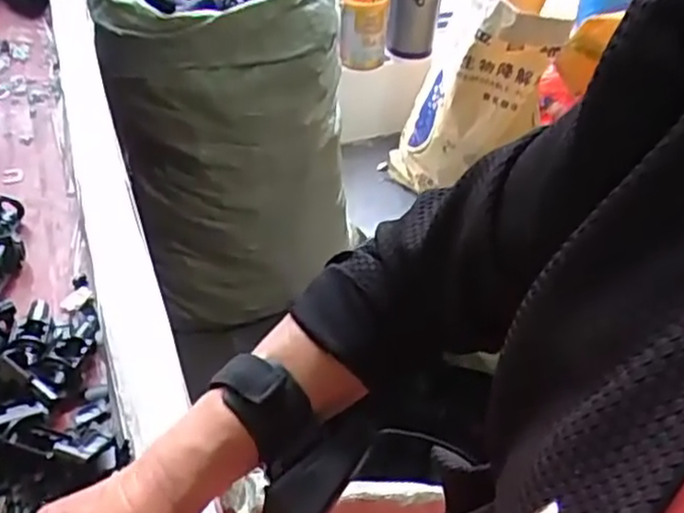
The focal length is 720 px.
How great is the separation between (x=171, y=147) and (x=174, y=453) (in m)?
0.853

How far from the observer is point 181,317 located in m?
1.370

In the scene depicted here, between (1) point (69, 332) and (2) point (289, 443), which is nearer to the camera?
(2) point (289, 443)

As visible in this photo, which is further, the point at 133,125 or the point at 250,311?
the point at 250,311

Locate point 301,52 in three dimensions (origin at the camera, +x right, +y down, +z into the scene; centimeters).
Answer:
(-6.0, -29.8, 105.8)

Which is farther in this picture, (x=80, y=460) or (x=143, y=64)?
(x=143, y=64)

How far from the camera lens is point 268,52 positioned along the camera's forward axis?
1034 mm

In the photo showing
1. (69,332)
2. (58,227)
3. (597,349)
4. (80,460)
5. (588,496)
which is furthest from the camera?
(58,227)

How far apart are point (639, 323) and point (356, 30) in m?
1.611

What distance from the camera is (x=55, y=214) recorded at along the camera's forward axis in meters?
0.633

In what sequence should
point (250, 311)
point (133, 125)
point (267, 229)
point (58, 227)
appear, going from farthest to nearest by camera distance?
point (250, 311) > point (267, 229) > point (133, 125) > point (58, 227)

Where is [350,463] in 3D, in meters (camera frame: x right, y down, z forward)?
(0.004, 0.110, 0.379)

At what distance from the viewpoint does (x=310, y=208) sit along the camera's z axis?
129.8 cm

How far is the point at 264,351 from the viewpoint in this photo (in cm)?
37.6

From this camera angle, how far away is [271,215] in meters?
1.239

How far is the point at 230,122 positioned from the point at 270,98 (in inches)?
2.83

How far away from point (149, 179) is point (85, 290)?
65.1 cm

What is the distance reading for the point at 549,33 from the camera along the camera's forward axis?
1.379 meters

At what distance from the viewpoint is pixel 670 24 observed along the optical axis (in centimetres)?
21.2

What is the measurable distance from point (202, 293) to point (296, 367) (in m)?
0.993

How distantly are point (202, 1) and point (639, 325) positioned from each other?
0.973 meters

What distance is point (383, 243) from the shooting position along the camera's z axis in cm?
39.7

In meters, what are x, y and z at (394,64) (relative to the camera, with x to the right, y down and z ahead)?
(0.135, -0.493, 1.865)
